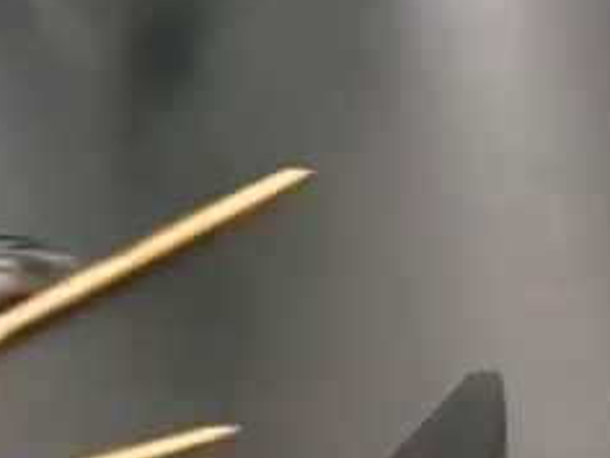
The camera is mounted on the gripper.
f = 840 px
Seen from the camera, which is farther off, the spot at pixel 24,104 or the spot at pixel 350,379?
Answer: the spot at pixel 24,104
What distance is the spot at pixel 407,249 from the camera at (cm)? A rough figure will do. Spell it out.
Answer: thirty-two centimetres
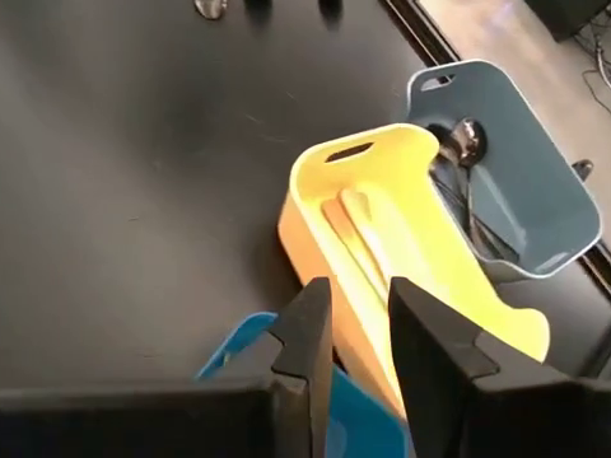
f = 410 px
Seen from the camera, which is farther off, the spot at pixel 357,48 or the spot at pixel 219,122?
Answer: the spot at pixel 357,48
What distance is the spot at pixel 551,76 from the camera at (cm)? A rough figure will do. Spell it out.
Answer: two hundred twenty centimetres
